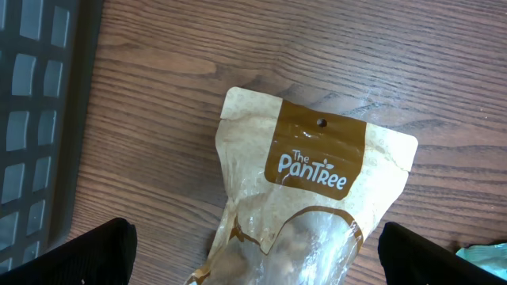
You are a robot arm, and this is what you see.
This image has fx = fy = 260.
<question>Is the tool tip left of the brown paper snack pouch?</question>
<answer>yes</answer>
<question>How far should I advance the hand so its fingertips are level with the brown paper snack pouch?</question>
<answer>approx. 0.088 m</answer>
